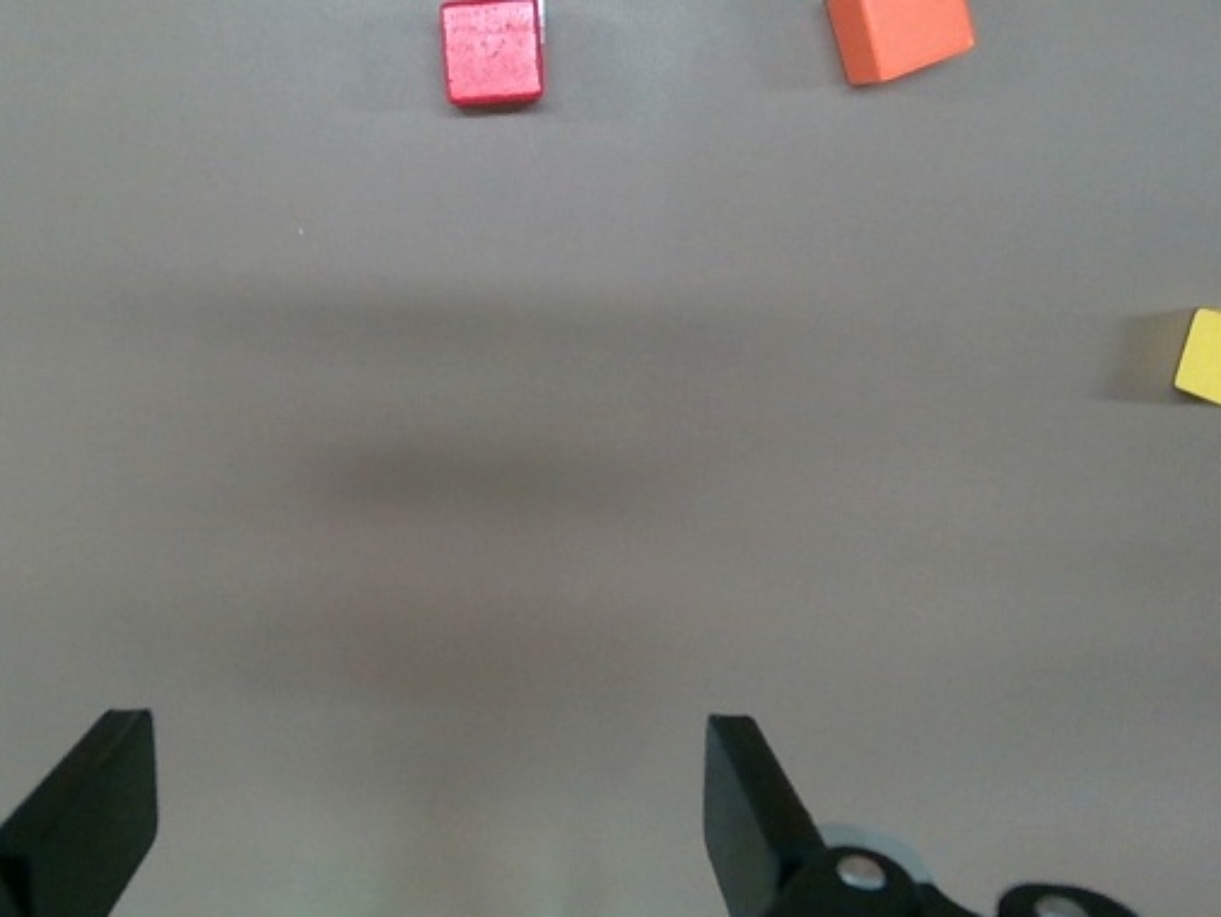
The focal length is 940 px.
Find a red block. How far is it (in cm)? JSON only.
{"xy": [493, 47], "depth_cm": 47.4}
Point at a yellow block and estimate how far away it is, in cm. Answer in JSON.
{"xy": [1217, 370], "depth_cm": 53.9}
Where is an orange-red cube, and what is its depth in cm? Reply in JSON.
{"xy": [901, 22], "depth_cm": 47.2}
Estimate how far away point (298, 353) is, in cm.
56.8
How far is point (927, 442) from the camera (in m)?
0.58
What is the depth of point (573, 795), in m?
0.65
